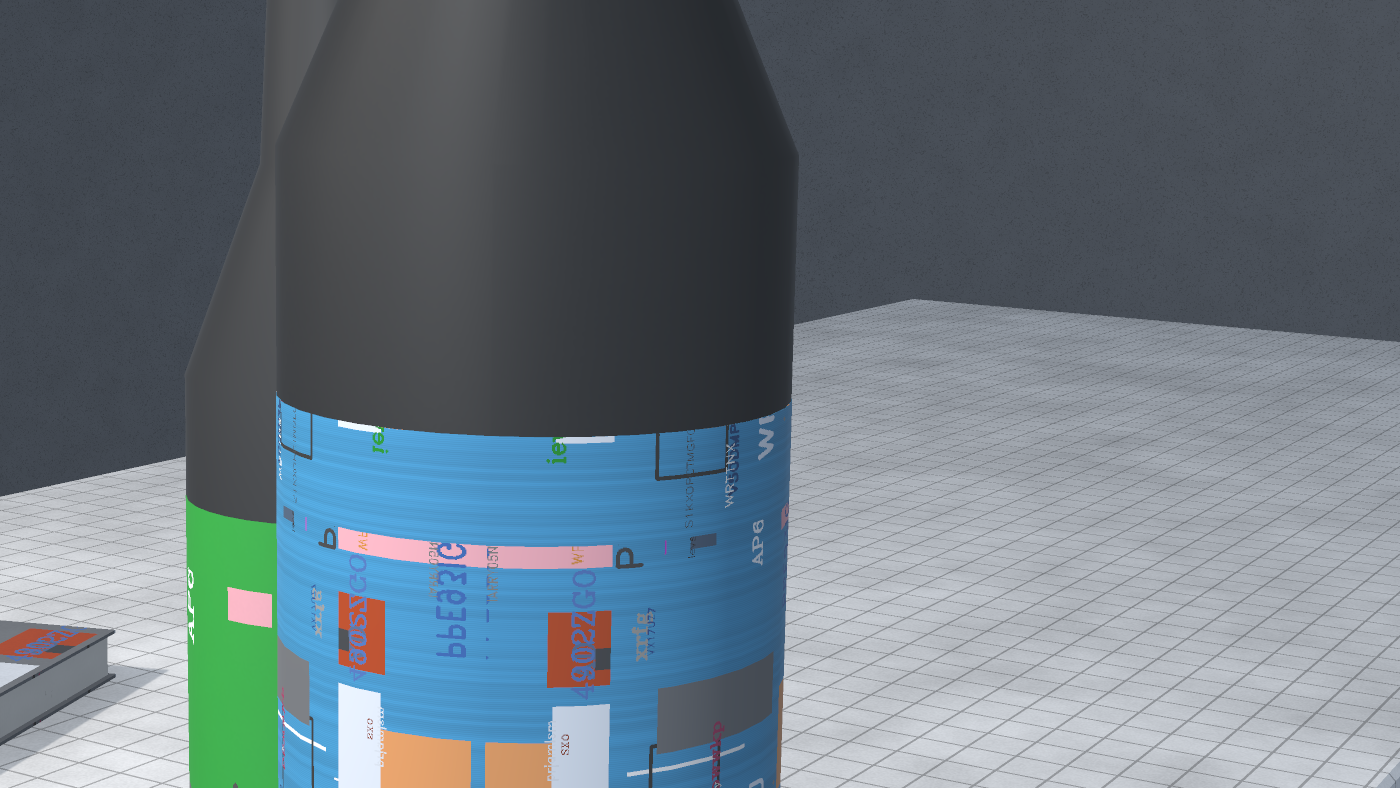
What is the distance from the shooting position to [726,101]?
1.014ft

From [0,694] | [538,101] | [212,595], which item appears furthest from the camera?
[0,694]

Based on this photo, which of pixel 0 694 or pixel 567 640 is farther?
pixel 0 694

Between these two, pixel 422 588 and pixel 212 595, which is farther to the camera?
pixel 212 595

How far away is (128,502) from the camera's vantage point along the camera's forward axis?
95.6cm

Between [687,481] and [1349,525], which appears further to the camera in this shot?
[1349,525]

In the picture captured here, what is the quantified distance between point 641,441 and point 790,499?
693 mm

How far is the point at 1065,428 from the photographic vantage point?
118.9cm

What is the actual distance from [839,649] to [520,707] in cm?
45.8

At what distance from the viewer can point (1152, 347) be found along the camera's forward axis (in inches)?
59.27

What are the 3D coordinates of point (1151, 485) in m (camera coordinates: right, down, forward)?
(0.208, 0.042, 1.044)

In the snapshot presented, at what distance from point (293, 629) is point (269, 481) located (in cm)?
8.3

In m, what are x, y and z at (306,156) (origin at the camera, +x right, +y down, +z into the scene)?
(-0.054, -0.032, 0.309)

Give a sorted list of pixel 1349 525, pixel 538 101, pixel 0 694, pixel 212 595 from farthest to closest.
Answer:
pixel 1349 525, pixel 0 694, pixel 212 595, pixel 538 101

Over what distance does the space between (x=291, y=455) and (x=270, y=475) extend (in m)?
0.09

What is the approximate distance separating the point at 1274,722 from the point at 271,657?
1.244 ft

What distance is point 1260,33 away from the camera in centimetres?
347.4

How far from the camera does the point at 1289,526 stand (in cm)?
96.4

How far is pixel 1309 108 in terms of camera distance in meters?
3.46

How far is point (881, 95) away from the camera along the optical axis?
3698mm

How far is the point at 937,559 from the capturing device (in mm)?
888

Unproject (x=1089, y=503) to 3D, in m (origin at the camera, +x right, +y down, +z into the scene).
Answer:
(0.172, 0.048, 1.001)

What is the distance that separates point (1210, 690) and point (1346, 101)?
2895 millimetres
